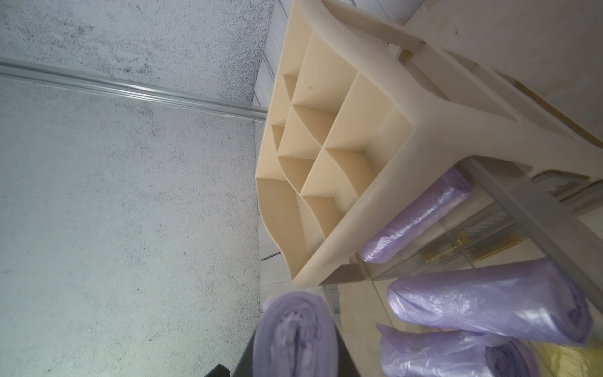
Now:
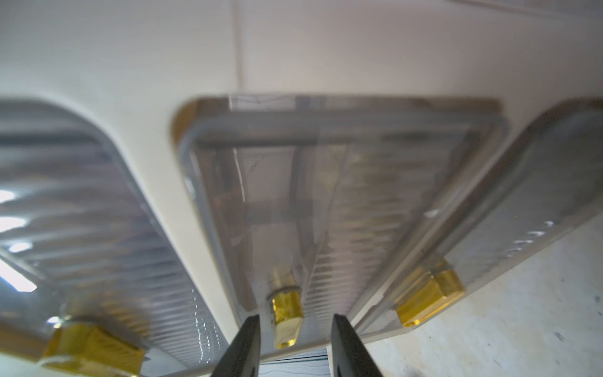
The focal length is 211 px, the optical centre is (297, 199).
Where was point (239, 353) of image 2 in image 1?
on the gripper
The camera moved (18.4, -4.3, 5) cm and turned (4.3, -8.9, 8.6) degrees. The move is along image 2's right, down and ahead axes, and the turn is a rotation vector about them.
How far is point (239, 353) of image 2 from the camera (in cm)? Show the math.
Match in image 1: it moves with the camera, so can't triangulate
Estimated depth: about 7.0 cm
